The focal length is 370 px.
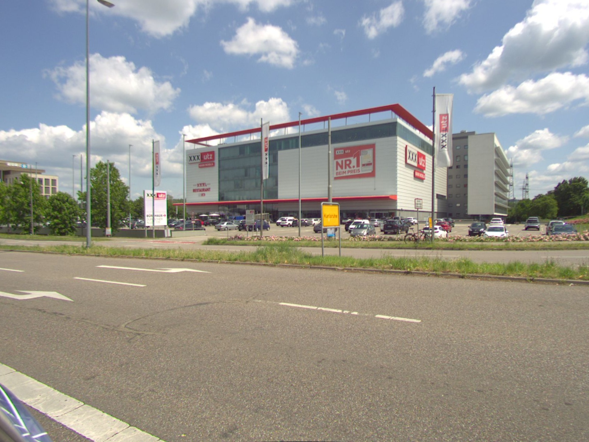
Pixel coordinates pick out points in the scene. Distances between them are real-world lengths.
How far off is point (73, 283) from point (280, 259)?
5.26 metres

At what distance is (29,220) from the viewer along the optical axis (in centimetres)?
6454

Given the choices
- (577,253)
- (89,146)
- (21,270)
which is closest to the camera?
(21,270)

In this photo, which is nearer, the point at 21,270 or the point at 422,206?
the point at 21,270

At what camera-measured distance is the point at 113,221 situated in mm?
50780

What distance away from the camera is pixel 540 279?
701 centimetres

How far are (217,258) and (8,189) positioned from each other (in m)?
70.8

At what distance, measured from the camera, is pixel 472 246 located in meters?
20.2

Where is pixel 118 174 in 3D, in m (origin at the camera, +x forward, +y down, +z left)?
(51.61, -6.34, 24.51)

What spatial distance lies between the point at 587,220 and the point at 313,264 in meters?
69.3

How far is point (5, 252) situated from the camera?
1992 cm

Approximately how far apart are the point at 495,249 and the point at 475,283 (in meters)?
14.1

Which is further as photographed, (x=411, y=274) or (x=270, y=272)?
(x=270, y=272)

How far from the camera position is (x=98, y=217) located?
48726 millimetres

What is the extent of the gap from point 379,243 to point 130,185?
1850 inches

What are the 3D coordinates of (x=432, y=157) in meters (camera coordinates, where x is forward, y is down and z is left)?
(25.77, -4.34, -9.76)

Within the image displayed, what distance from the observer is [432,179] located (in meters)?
25.8

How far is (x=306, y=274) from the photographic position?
29.9 feet

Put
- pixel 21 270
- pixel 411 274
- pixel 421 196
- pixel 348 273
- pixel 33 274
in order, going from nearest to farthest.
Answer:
pixel 411 274 → pixel 348 273 → pixel 33 274 → pixel 21 270 → pixel 421 196

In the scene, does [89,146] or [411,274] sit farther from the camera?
[89,146]

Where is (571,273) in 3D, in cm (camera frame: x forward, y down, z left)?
(697, 99, -533)

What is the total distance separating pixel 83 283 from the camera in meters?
8.87

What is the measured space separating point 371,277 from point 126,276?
6.34 metres
